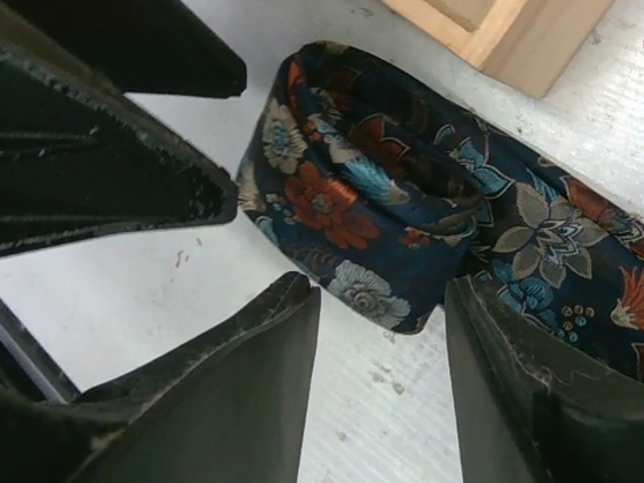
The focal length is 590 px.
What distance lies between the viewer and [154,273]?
29.9 centimetres

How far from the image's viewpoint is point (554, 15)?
14.2 cm

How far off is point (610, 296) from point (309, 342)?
3.49 inches

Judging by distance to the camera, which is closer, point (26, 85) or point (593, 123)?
point (26, 85)

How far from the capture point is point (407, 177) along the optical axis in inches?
7.02

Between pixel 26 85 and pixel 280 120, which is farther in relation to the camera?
pixel 280 120

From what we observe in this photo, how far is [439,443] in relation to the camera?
210 mm

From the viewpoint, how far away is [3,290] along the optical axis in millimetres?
390

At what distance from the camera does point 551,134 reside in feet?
0.582

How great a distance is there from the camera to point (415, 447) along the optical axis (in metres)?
0.216

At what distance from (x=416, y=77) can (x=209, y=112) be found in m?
0.105

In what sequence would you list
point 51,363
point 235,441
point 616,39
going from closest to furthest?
point 235,441
point 616,39
point 51,363

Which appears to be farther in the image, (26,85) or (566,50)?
(566,50)

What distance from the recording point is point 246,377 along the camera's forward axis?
84 millimetres

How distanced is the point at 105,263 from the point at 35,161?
0.644 feet

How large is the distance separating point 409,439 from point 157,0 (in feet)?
0.577

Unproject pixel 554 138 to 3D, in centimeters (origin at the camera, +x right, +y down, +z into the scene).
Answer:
(7.3, -3.3, 17.7)

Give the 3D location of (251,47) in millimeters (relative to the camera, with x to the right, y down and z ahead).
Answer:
(-29, -83, 251)

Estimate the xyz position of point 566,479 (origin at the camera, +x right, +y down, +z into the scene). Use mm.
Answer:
(22, 22, 51)

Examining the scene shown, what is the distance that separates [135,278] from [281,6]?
15.5cm

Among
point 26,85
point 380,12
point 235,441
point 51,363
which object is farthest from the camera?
point 51,363

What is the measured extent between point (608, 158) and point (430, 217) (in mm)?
59

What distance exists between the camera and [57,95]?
127 millimetres
